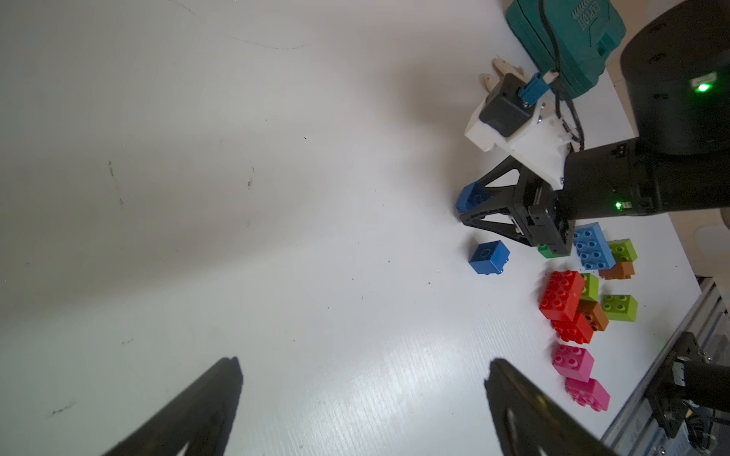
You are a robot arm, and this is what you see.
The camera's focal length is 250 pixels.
(1) Viewing the camera frame through a mirror by mistake, on which side of the gripper would the pink brick seen at (571, 361) seem to be, right or left?
Solution: left
(2) In the camera image, with column numbers increasing leftward, does the pink brick seen at (571, 361) have a larger or smaller column number than the gripper?
Solution: smaller
(3) If this picture were projected onto a translucent screen, which side would the blue brick seen at (589, 241) be on for someone watching from behind it: left or right?
Solution: left
